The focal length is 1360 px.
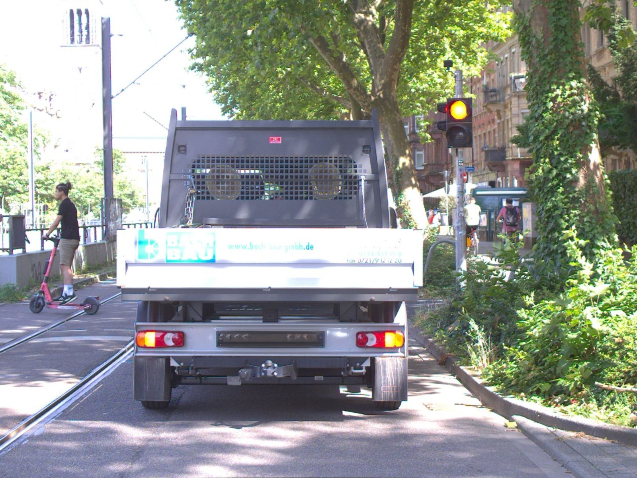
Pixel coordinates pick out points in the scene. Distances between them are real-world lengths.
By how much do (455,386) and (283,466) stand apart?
4.04 meters

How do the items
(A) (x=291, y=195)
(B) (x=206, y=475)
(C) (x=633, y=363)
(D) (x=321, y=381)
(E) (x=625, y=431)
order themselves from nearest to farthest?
1. (B) (x=206, y=475)
2. (E) (x=625, y=431)
3. (C) (x=633, y=363)
4. (D) (x=321, y=381)
5. (A) (x=291, y=195)

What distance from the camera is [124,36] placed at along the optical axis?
127 ft

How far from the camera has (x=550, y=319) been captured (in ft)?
36.7

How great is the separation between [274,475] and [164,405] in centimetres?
229

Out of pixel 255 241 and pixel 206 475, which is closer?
pixel 206 475

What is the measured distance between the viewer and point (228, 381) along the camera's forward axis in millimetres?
10435

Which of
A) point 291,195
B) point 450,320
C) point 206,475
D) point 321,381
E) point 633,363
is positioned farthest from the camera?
point 450,320

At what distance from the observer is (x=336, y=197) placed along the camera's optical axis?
1162cm

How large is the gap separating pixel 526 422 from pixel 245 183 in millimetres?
3322

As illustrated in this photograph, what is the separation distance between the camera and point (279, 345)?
9673mm

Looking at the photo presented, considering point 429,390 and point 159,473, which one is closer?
point 159,473

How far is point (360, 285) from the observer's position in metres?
9.18

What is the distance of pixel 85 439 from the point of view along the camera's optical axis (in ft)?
30.2

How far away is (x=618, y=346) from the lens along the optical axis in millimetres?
9681

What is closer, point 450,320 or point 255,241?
point 255,241

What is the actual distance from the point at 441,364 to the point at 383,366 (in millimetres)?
3925

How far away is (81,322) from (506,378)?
940 cm

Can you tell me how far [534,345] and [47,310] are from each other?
12.0m

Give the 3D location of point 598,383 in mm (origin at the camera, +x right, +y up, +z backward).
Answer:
(1981, -1019, -9702)

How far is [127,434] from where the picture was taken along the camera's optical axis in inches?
371

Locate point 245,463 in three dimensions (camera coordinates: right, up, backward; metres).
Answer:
(-0.44, -1.36, -8.34)

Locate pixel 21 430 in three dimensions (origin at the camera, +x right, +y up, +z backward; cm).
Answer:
(-208, -133, -952)
